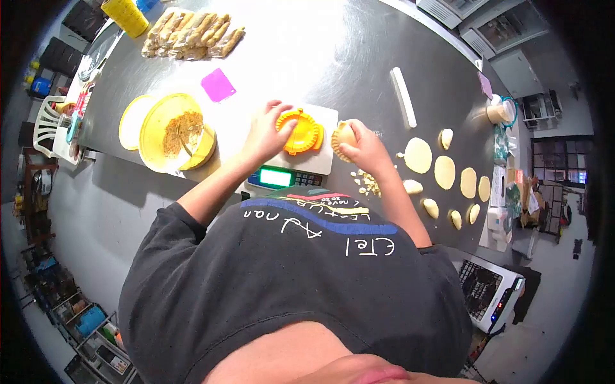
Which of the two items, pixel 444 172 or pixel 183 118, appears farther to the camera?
pixel 444 172

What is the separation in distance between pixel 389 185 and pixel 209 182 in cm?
30.9

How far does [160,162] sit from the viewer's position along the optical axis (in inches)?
15.77

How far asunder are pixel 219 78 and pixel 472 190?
3.425 ft

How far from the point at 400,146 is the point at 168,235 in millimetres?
646

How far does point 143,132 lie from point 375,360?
1.870ft

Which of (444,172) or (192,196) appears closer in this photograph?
(192,196)

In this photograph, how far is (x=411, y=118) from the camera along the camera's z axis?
547 millimetres

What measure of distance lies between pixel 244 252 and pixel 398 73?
71.5 cm

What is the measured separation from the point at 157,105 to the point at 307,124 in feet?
1.253

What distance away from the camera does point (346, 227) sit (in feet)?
0.731

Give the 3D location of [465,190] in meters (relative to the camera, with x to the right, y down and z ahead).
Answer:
(0.683, -0.023, 0.606)

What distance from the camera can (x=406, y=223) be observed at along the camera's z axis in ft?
1.048

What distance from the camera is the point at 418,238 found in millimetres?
323

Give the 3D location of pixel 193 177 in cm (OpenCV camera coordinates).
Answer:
(-32.1, -5.6, 52.2)

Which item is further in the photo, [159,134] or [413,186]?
[413,186]

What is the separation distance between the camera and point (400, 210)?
320mm

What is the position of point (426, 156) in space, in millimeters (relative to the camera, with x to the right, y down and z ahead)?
(429, -134, 566)

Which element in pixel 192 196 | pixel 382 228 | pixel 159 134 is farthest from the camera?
pixel 159 134

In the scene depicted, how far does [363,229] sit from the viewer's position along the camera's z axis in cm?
21.8

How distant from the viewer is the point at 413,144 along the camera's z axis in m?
0.559

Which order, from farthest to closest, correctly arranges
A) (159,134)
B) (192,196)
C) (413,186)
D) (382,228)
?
1. (413,186)
2. (159,134)
3. (192,196)
4. (382,228)

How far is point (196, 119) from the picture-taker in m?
0.464
